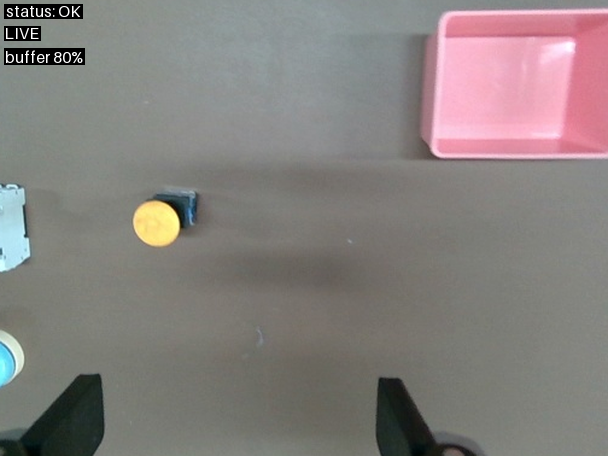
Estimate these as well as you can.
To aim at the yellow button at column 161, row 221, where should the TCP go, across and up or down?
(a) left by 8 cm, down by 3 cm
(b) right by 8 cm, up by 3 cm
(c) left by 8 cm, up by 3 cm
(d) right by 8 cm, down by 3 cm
(c) left by 8 cm, up by 3 cm
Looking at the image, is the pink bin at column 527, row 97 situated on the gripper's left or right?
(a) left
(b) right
(b) right
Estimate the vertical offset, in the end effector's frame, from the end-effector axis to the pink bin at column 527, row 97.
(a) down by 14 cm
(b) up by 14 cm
(b) up by 14 cm
